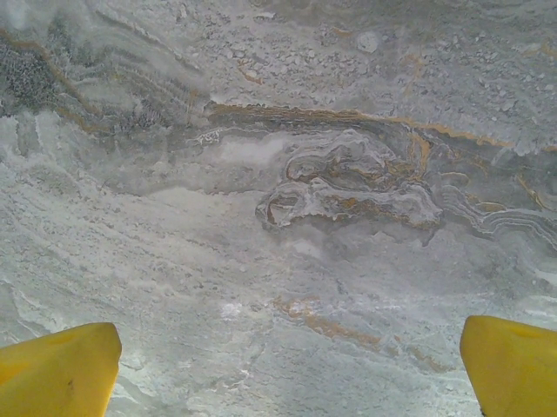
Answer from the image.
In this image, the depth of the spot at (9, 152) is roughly 18.6 cm.
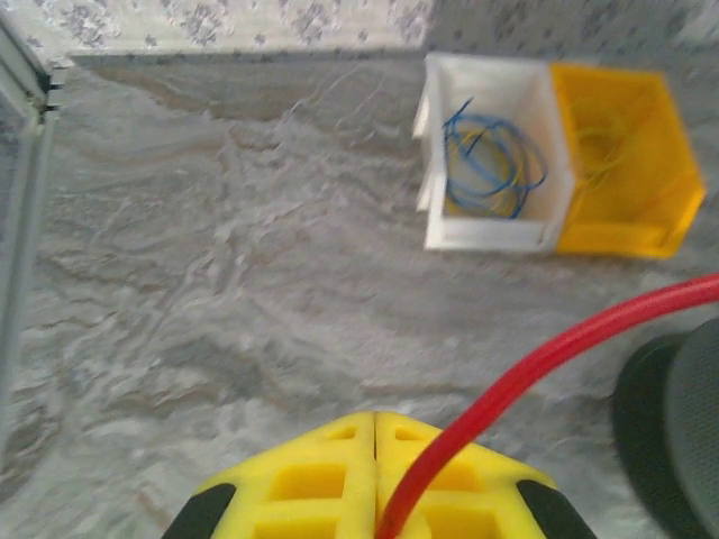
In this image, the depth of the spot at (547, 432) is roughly 36.9 cm.
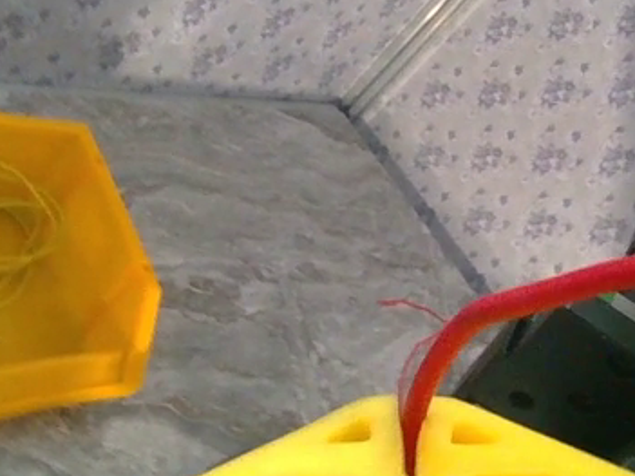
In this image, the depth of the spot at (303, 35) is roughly 82.8 cm.
